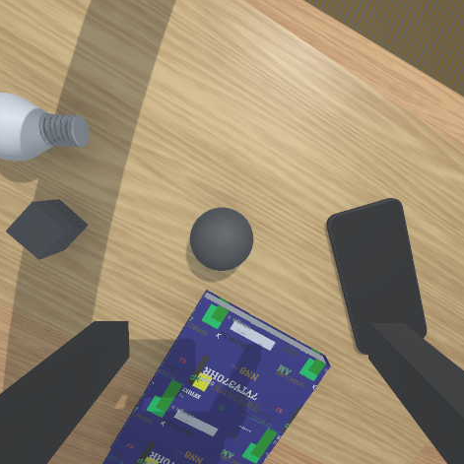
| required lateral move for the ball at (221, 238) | left |
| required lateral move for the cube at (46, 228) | left |
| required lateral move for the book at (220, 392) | left |
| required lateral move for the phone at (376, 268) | right |
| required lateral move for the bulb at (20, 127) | left |
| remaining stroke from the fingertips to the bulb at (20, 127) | 0.119 m |
